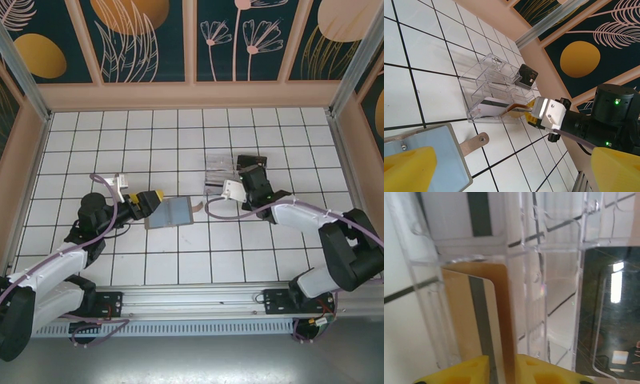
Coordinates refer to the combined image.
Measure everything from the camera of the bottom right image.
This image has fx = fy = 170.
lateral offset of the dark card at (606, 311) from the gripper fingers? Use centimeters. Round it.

right by 6

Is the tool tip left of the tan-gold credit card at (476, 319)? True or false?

false

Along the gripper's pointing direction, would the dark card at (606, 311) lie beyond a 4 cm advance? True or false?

false

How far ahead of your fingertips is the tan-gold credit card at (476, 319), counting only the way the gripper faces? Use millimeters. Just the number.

17

